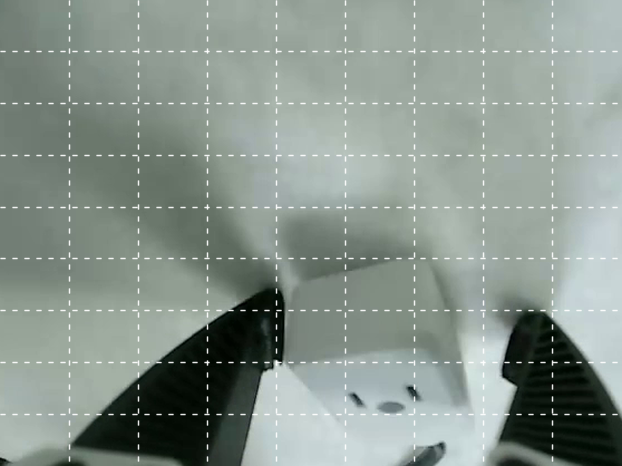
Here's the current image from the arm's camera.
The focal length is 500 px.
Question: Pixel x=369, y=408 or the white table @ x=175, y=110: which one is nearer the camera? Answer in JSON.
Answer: {"answer": "white table @ x=175, y=110"}

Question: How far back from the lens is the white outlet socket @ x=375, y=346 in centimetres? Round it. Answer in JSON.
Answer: {"answer_cm": 11}

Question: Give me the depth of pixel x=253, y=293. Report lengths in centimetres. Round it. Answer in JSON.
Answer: {"answer_cm": 13}

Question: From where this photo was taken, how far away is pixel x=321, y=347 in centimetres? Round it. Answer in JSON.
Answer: {"answer_cm": 11}

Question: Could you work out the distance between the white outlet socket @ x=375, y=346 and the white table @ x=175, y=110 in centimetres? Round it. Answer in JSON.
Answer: {"answer_cm": 6}

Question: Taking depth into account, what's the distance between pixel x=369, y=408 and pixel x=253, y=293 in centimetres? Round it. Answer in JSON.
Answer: {"answer_cm": 4}

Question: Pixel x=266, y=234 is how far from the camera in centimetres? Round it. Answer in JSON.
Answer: {"answer_cm": 12}

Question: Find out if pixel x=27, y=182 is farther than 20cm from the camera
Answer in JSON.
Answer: {"answer": false}

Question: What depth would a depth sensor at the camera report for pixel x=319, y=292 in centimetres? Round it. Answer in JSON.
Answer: {"answer_cm": 12}

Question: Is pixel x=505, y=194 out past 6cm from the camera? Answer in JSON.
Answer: {"answer": true}

